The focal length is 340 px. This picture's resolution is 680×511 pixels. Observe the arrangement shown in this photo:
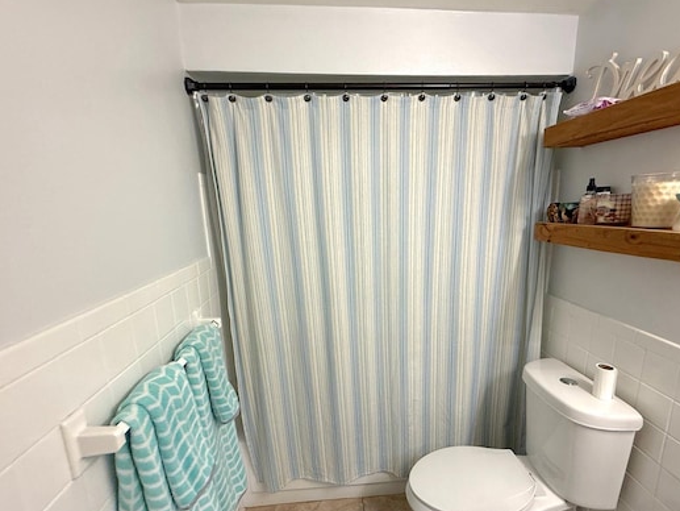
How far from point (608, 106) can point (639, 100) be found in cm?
13

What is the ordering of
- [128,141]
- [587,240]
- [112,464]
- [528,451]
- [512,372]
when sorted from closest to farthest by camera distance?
[112,464]
[128,141]
[587,240]
[528,451]
[512,372]

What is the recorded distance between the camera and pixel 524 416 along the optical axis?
1.55 m

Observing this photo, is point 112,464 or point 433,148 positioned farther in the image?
point 433,148

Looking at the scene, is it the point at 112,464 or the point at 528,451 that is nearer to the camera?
the point at 112,464

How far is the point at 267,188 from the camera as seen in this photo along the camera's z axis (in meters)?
1.39

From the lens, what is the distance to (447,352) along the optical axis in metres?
1.52

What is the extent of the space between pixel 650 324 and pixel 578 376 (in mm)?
320

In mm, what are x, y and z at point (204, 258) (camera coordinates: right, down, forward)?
(-530, 19, 1395)

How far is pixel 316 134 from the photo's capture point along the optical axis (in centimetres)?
137

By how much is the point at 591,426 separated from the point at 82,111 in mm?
1564

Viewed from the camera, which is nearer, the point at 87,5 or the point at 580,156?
the point at 87,5

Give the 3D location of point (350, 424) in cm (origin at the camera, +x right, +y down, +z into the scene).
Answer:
(5, 79, 156)

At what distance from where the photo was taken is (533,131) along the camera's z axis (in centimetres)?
138

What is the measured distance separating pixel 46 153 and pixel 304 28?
1.02 m

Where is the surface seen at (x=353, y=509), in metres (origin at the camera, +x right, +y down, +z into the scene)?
(0.07, 1.25, 1.61)

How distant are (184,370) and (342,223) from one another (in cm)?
78

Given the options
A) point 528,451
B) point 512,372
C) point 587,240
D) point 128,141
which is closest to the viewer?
point 128,141

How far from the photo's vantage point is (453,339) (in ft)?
4.95

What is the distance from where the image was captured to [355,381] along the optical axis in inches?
60.1

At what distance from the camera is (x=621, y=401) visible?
107 cm

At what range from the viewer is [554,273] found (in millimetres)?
1457

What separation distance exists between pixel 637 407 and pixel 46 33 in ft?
5.81
